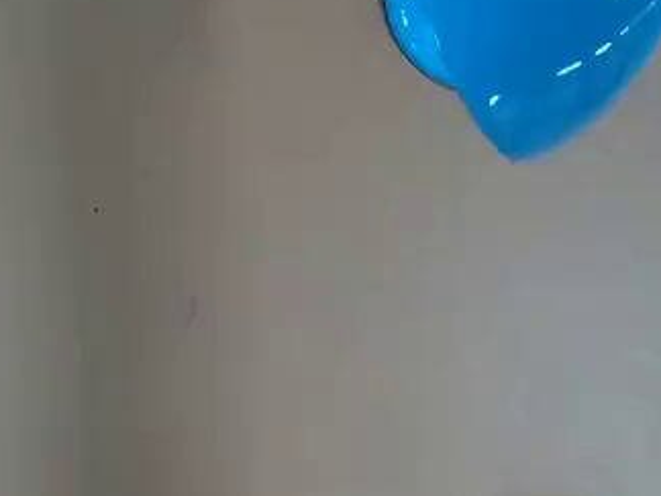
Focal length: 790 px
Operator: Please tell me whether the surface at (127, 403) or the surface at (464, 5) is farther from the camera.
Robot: the surface at (127, 403)
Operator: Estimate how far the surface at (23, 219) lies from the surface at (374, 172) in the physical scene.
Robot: 9.8 inches
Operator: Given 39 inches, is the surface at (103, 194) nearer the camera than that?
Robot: yes
